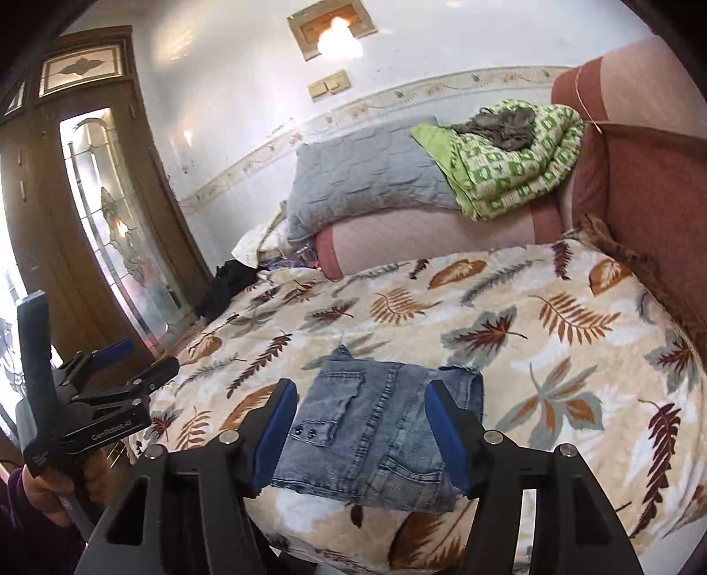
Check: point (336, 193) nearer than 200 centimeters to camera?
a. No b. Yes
b.
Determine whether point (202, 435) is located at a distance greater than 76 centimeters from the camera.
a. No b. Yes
a.
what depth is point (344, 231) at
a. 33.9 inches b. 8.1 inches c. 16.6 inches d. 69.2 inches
a.
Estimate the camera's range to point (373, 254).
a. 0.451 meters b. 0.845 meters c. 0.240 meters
b.
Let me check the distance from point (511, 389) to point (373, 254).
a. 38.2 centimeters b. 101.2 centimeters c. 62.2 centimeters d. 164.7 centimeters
c.
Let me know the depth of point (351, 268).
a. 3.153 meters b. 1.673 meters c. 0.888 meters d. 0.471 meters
c.
